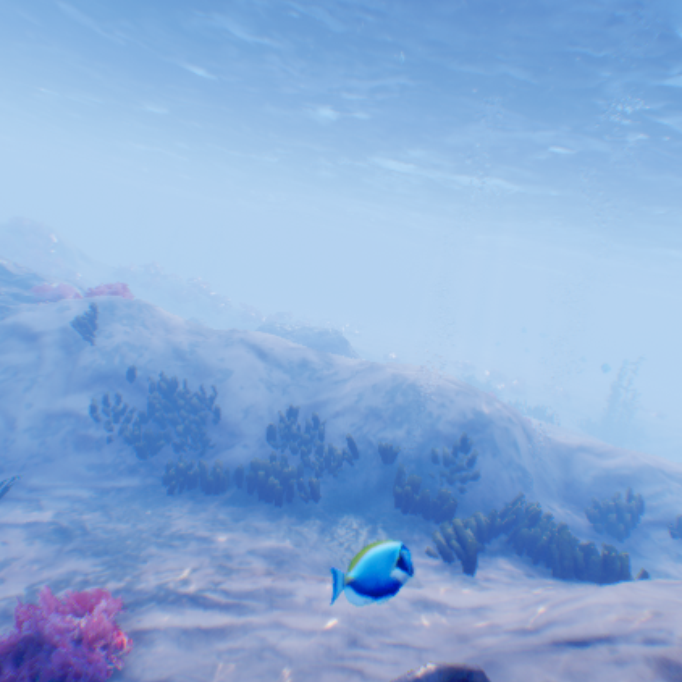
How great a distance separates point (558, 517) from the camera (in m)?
10.8

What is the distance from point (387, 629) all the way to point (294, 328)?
64.4 ft

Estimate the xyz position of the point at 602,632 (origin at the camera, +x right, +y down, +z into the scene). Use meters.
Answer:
(2.42, 2.69, 4.96)

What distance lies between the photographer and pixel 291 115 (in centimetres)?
2608

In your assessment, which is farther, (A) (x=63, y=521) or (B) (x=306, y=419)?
(B) (x=306, y=419)

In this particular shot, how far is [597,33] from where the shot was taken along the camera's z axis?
12.9 m

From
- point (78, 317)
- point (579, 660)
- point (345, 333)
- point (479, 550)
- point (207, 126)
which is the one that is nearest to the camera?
point (579, 660)

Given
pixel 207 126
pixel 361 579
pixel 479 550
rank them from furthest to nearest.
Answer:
pixel 207 126, pixel 479 550, pixel 361 579

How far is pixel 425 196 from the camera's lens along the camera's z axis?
40.4 m

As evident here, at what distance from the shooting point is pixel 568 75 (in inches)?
608

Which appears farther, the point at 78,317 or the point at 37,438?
the point at 78,317

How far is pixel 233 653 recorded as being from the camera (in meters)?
5.43

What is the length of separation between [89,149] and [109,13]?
139ft

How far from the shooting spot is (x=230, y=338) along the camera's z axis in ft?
46.4

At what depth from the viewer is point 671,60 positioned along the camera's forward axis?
44.0 feet

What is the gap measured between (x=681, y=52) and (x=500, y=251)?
56408mm

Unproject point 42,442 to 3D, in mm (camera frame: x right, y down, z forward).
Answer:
(-6360, 2119, 11194)

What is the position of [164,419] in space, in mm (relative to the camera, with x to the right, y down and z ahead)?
(-4148, 1799, 12256)

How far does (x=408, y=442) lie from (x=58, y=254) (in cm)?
3030

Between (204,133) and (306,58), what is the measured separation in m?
18.6

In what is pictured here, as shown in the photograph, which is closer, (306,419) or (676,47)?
(306,419)

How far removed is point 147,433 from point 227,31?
47.0 feet

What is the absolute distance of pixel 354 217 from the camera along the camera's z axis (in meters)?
64.9
